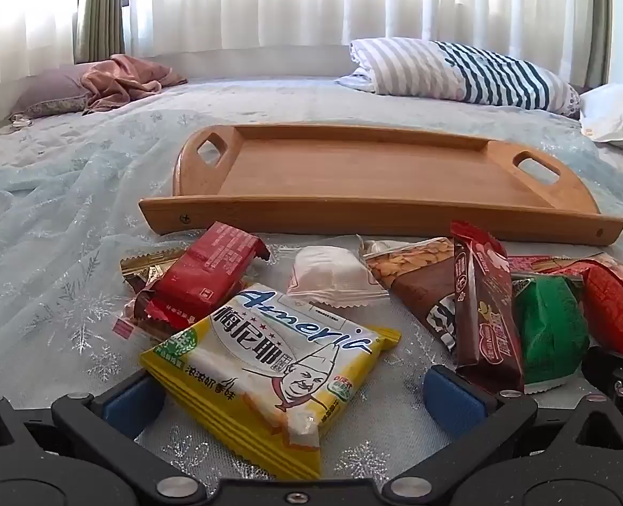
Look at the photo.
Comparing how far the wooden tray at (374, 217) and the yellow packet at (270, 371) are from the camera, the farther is the wooden tray.
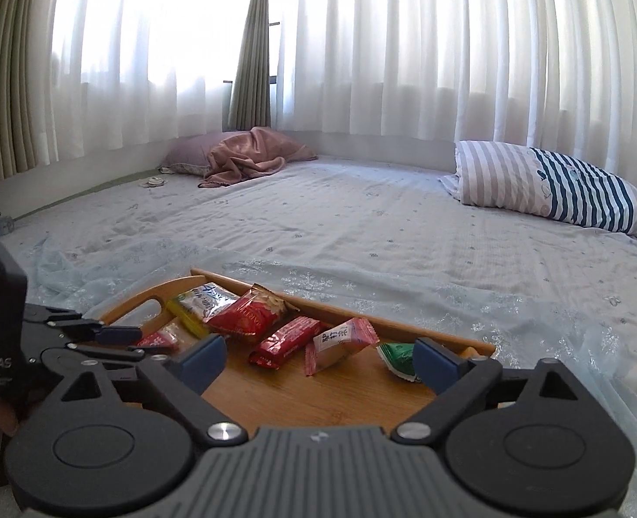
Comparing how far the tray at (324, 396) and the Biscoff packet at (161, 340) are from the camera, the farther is the Biscoff packet.
